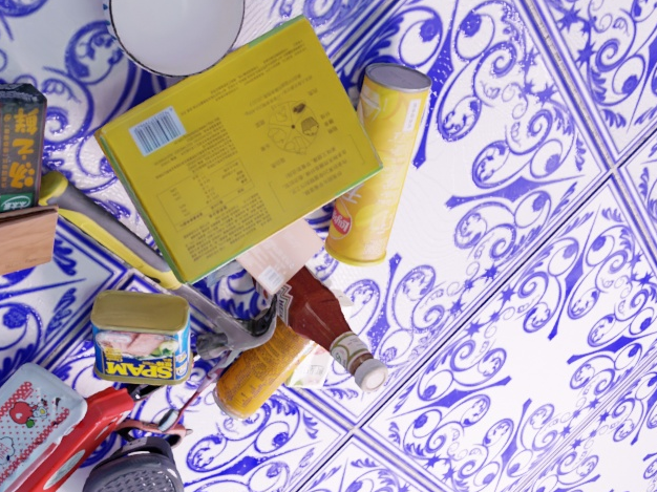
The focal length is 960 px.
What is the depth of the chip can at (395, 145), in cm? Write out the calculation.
Edges: (399, 64), (355, 265)
True size parallel to the image plane ≈ 22.1 cm
Apparent size = √((399 − 355)² + (265 − 64)²) = 206 px
Depth = focal length × true size ÷ apparent size = 960 × 22.1 ÷ 206 = 103.0 cm
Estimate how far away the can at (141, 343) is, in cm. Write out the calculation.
Edges: (93, 338), (190, 338)
True size parallel to the image plane ≈ 9.9 cm
Apparent size = 190 − 93 = 97 px
Depth = focal length × true size ÷ apparent size = 960 × 9.9 ÷ 97 = 98.0 cm
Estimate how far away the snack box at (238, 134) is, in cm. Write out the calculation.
Edges: (137, 210), (346, 93)
True size parallel to the image plane ≈ 21.3 cm
Apparent size = √((346 − 137)² + (210 − 93)²) = 240 px
Depth = focal length × true size ÷ apparent size = 960 × 21.3 ÷ 240 = 85.2 cm
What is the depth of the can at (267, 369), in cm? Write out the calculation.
Edges: (221, 410), (297, 334)
True size parallel to the image plane ≈ 12.4 cm
Apparent size = √((297 − 221)² + (410 − 334)²) = 107 px
Depth = focal length × true size ÷ apparent size = 960 × 12.4 ÷ 107 = 111.3 cm
